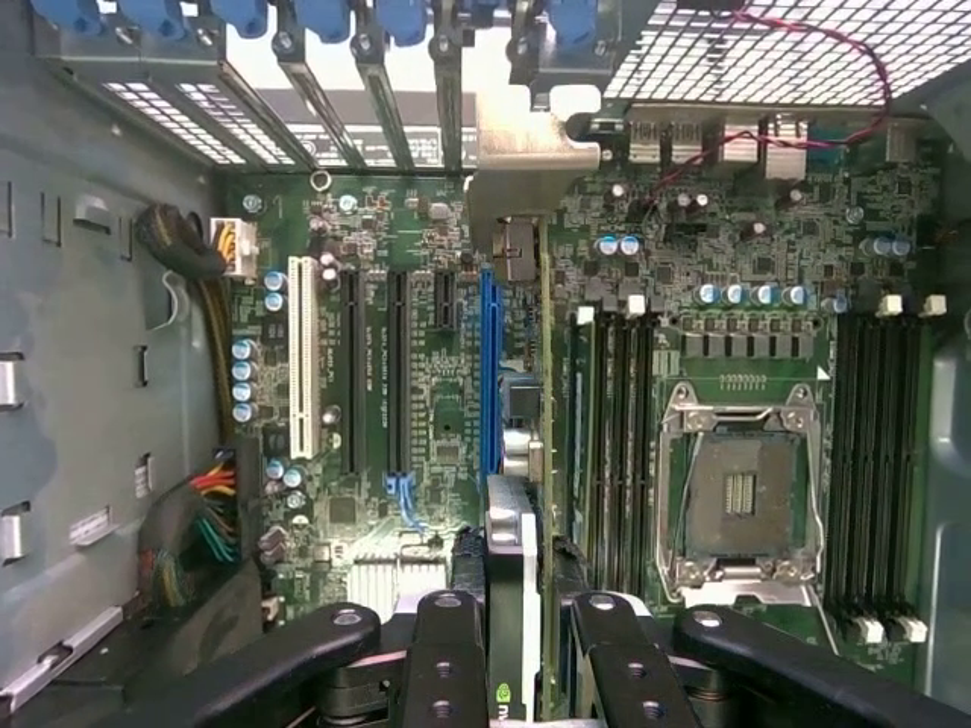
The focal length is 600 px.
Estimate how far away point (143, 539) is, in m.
0.20
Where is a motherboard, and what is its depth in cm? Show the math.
Pixel: (736, 319)
Edge pixels: (236, 385), (923, 420)
Apparent size = √((923 − 236)² + (420 − 385)²) = 688 px
Actual size ≈ 31.4 cm
Distance = focal length × actual size ÷ apparent size = 600 × 31.4 ÷ 688 = 27.4 cm
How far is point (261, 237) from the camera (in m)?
0.26
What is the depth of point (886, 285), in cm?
27.2
